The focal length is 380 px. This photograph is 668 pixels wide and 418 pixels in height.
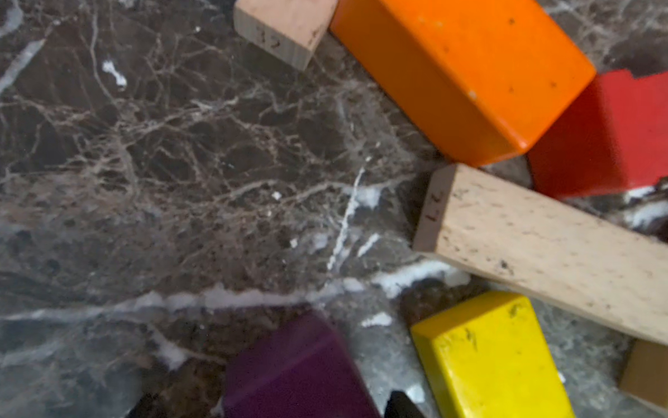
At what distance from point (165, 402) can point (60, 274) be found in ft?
0.146

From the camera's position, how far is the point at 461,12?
96 mm

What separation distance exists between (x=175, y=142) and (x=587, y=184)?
0.114m

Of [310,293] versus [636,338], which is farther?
[636,338]

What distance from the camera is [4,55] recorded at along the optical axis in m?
0.094

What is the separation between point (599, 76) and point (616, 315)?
0.060 metres

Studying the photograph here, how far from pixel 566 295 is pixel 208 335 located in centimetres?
9.8

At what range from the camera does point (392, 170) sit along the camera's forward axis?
0.395 feet

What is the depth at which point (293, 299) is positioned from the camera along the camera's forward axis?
0.362 feet

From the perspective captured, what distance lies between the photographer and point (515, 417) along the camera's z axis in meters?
0.107

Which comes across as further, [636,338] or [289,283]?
[636,338]

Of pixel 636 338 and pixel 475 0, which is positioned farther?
pixel 636 338

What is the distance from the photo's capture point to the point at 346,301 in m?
0.114

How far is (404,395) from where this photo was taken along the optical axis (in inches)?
3.49

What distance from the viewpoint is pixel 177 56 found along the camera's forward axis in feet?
0.350

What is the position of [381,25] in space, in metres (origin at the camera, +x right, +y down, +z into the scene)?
(0.011, -0.044, 0.100)

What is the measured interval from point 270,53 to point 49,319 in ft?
0.317

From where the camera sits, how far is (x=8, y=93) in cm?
9.4

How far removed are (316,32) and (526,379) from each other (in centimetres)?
10.3

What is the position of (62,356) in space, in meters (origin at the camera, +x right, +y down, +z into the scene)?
(-0.075, 0.038, 0.094)

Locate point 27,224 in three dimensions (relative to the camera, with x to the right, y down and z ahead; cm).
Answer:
(-8.7, 0.4, 9.3)
